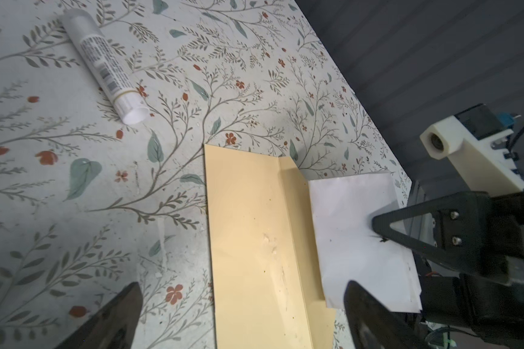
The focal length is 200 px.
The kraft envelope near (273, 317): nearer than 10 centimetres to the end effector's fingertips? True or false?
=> false
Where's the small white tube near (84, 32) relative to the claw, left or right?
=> left
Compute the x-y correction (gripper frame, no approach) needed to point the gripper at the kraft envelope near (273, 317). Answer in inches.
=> right 1.3, down 4.9
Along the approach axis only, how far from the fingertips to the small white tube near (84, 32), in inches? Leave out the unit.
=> 5.8
